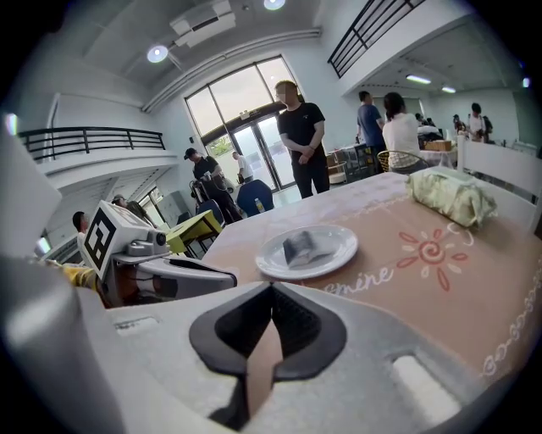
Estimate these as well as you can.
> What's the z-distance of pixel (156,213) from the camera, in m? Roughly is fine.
I'd estimate 3.74 metres.
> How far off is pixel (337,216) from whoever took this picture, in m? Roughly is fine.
Roughly 0.27 metres from the viewpoint.
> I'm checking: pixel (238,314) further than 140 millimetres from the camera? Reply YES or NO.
NO
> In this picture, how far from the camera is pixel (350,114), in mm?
Roughly 2866 millimetres from the viewpoint.
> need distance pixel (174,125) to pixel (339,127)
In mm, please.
The distance is about 5235 millimetres.
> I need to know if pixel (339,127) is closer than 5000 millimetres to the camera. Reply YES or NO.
YES
